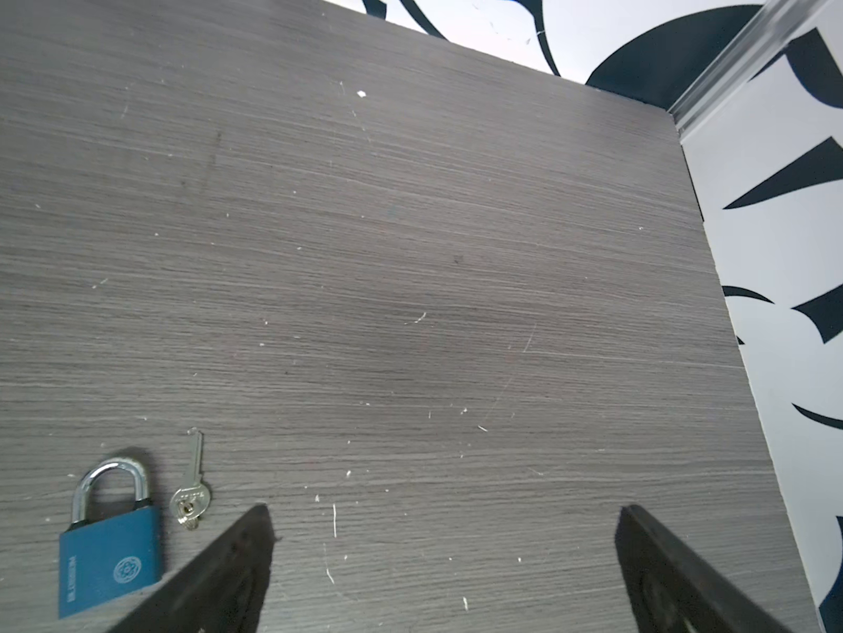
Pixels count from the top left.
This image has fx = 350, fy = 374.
Give the vertical distance between the gripper's pointing direction and the blue padlock in the hand-mounted camera view. A rough figure will do.
Answer: down by 0.09 metres
By how much should the gripper move forward to bring its tips level with the small silver key near (188, 504)? A rough figure will do.
Answer: 0.07 metres
Give the horizontal offset in the image from the fingertips to the blue padlock. A rough figure will do.
Answer: left by 0.16 metres
Left of the end effector or right of it, where's the small silver key near (188, 504)?
Answer: left
How far forward along the gripper's pointing direction does the blue padlock sit relative to the gripper's fingertips? A rough figure will do.
Answer: 0.04 metres
